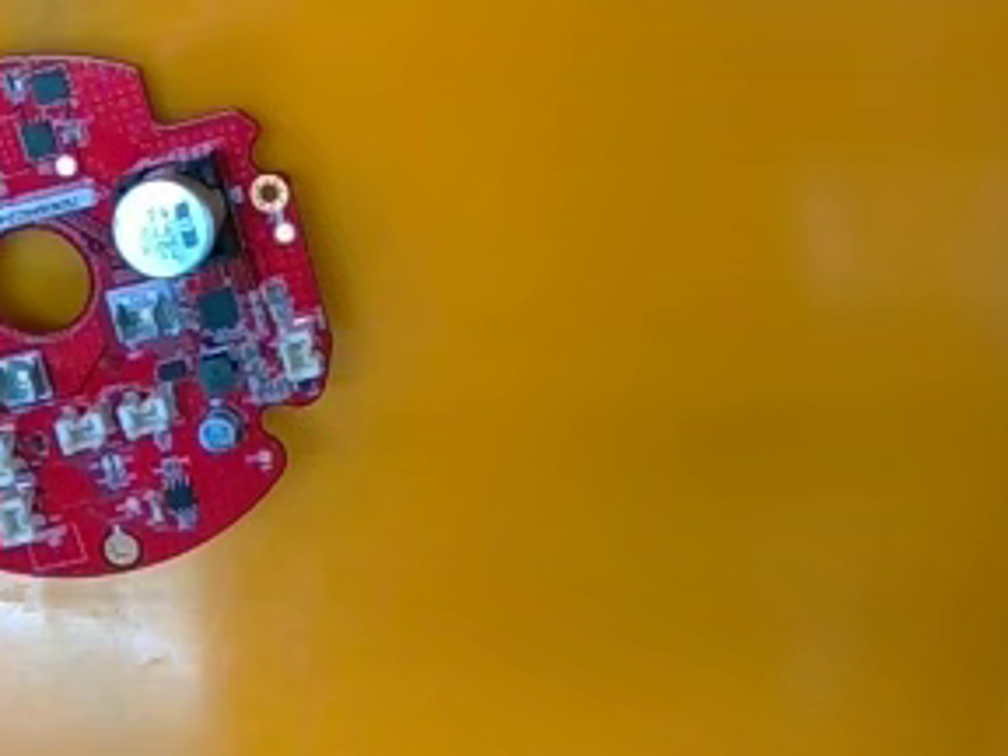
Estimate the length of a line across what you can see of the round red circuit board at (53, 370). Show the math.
Real size ≈ 9.1 cm
Edge pixels: (27, 57), (71, 576)
Size in pixels = √((71 - 27)² + (576 - 57)²) = 521 px
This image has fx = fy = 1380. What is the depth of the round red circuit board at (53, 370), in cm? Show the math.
Depth = focal length · real size / size in pixels = 1380 · 9.1 / 521 = 24.1 cm
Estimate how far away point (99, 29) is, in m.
0.223
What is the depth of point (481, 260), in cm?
23.9
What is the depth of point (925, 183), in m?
0.235
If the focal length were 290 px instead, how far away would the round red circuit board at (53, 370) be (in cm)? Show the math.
Depth = focal length · real size / size in pixels = 290 · 9.1 / 521 = 5.1 cm
